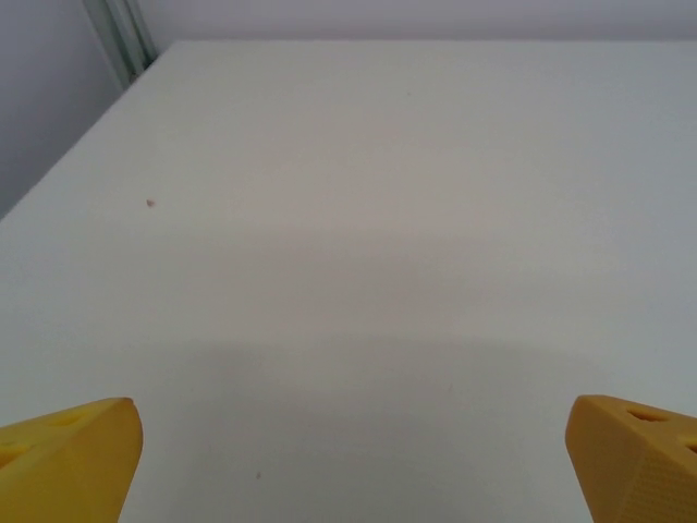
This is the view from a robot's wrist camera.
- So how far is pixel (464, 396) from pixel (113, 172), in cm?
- Best guess: 24.5cm.
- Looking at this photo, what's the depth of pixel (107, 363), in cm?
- 18.1cm from the camera.
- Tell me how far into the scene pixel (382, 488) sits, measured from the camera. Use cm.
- 14.8cm from the camera.
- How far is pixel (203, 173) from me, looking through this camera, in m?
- Maybe 0.264m.
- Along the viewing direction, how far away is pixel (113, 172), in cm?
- Depth: 26.9cm.
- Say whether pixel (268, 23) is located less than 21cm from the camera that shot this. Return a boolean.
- false
